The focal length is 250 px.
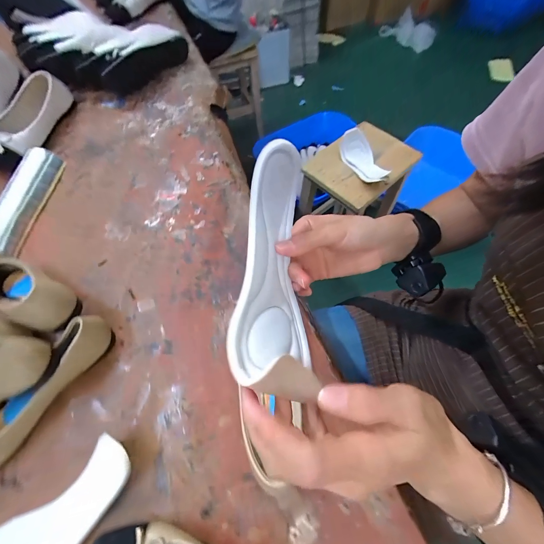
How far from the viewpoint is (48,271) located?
430 millimetres

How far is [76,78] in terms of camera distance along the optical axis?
61.4cm

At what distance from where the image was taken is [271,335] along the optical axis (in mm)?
205

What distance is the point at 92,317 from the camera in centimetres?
35.2

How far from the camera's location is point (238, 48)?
101.9cm

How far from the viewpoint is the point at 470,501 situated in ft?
0.549

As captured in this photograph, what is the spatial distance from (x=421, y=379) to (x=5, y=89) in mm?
995

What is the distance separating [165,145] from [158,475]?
58.6 cm

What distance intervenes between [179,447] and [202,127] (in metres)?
0.609

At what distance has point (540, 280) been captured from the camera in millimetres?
199

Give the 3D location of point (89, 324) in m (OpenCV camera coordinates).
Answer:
(-0.244, 0.070, 0.338)

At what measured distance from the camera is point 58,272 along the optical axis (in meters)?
0.433

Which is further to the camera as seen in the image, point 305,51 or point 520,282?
point 305,51

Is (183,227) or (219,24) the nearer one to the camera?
(183,227)

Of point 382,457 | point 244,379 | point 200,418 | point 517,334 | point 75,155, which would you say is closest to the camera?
point 382,457

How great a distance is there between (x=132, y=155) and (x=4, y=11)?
556 mm

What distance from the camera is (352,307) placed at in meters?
0.495

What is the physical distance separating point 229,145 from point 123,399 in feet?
1.714

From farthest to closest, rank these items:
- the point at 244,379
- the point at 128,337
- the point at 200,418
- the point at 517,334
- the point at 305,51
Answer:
1. the point at 305,51
2. the point at 128,337
3. the point at 200,418
4. the point at 517,334
5. the point at 244,379

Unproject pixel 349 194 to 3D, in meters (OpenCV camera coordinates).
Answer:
(0.224, -0.224, 0.733)

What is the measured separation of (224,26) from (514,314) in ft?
4.267

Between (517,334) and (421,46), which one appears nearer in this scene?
(517,334)

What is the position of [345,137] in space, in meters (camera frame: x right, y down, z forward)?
(0.222, -0.410, 0.771)
